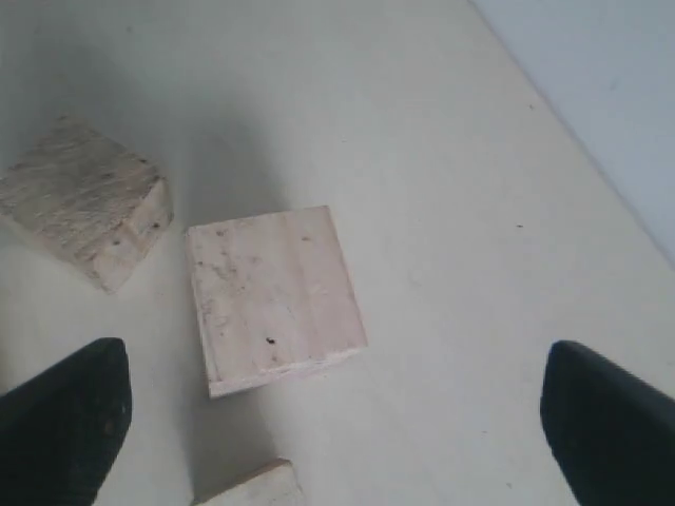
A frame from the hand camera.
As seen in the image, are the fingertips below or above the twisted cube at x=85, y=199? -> Below.
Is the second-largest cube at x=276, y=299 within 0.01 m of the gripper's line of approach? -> No.
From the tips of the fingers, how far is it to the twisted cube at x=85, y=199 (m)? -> 0.141
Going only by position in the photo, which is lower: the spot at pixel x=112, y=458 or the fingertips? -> The spot at pixel x=112, y=458.
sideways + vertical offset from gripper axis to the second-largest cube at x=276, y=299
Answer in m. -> left: 0.021, then down: 0.020
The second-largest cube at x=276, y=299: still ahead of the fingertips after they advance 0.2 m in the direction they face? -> No.
